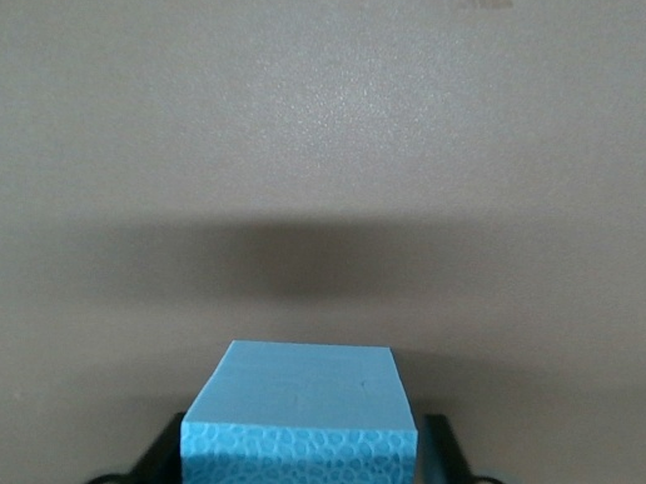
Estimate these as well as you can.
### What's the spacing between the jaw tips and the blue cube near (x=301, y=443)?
roughly 3.6 cm

